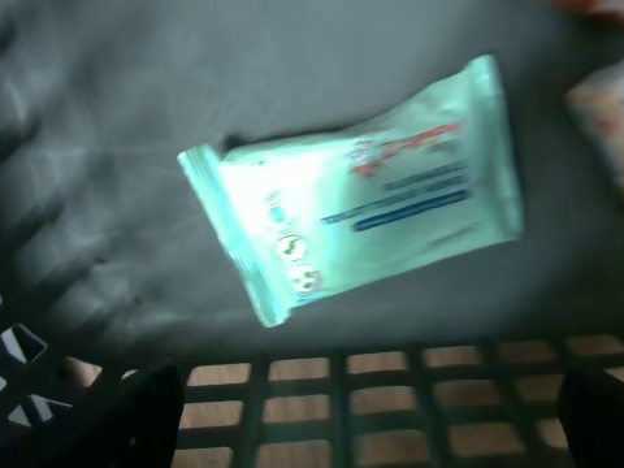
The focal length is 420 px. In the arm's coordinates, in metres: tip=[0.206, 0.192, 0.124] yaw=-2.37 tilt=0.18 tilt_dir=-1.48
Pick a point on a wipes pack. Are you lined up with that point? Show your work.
Wipes pack: pixel (345, 207)
Spot straight below the gripper: (340, 250)
Offset right in the picture ≈ 0.002 m
Offset up in the picture ≈ 0.019 m
Picture right, in the arm's axes = (cos(yaw), sin(yaw)) = (cos(-2.37), sin(-2.37)) = (-0.717, -0.697)
Picture up, in the arm's axes = (-sin(yaw), cos(yaw)) = (0.697, -0.717)
Move = offset right × picture right + offset up × picture up = 0.002 × (-0.717, -0.697) + 0.019 × (0.697, -0.717) = (0.012, -0.015) m
New position = tip + move = (0.206, 0.192) + (0.012, -0.015) = (0.218, 0.177) m
Length of the move = √(0.012² + (-0.015)²) = 0.019 m
Lined up (within 0.02 m)? 0.019 < 0.02, so yes
